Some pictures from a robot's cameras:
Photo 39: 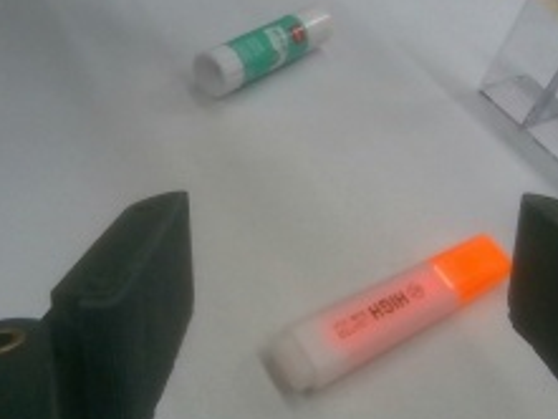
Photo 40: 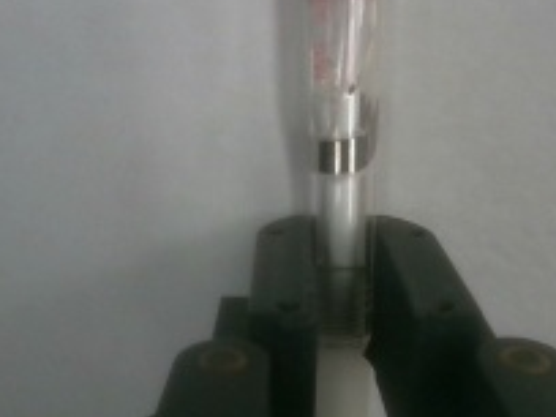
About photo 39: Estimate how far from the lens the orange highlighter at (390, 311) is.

214 millimetres

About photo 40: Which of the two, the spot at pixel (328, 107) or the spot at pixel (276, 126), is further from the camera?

the spot at pixel (276, 126)

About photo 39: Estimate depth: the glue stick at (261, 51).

301 millimetres

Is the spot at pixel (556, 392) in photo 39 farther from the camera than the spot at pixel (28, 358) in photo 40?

yep

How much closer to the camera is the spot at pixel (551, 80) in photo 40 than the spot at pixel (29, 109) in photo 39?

153 millimetres

